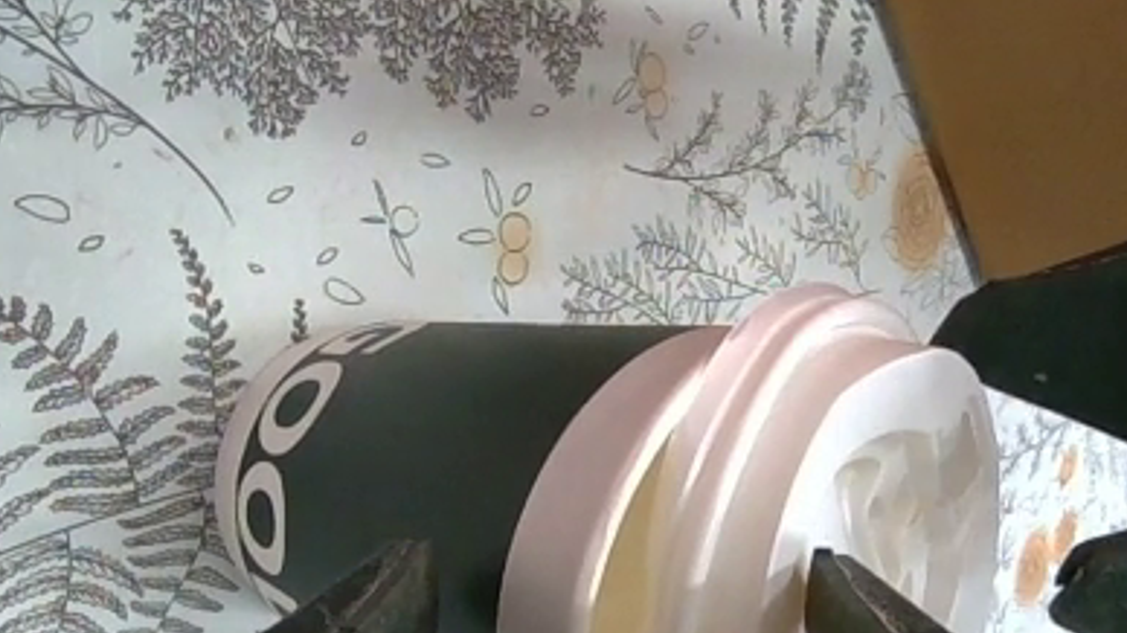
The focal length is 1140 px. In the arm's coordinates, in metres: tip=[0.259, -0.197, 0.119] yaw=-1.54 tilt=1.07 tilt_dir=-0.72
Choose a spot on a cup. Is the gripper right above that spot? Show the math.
Cup: pixel (625, 492)
Spot straight below the gripper: (620, 574)
Gap right in the image: about -0.010 m
Gap up in the image: about 0.013 m
Image right, in the arm's axes = (cos(yaw), sin(yaw)) = (cos(-1.54), sin(-1.54)) = (0.031, -1.000)
Image up, in the arm's axes = (-sin(yaw), cos(yaw)) = (1.000, 0.031)
Move = gap right * image right + gap up * image up = -0.010 * (0.031, -1.000) + 0.013 * (1.000, 0.031) = (0.013, 0.010) m
Target = tip + move = (0.259, -0.197) + (0.013, 0.010) = (0.272, -0.187) m
Distance to move = sqrt(0.013^2 + 0.010^2) = 0.016 m
Lined up (within 0.02 m)? 0.016 < 0.02, so yes
